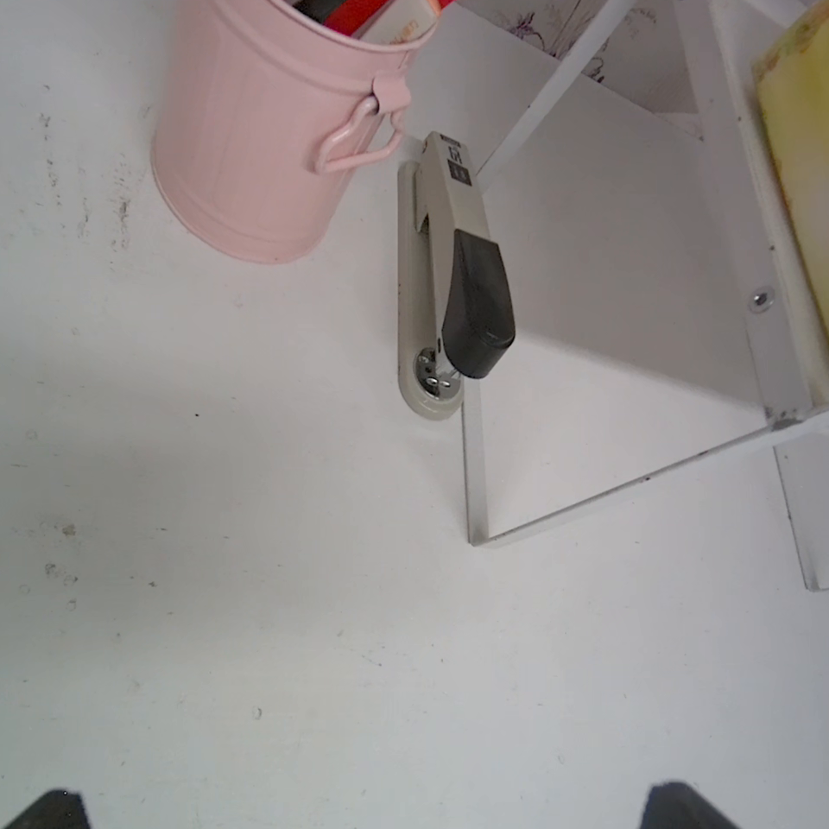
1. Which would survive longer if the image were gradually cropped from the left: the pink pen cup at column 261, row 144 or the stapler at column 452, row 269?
the stapler
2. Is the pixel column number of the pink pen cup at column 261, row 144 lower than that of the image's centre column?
yes
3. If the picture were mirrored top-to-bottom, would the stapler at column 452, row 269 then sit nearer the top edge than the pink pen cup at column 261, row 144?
yes
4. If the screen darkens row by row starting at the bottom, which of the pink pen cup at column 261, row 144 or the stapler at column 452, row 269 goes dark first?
the stapler
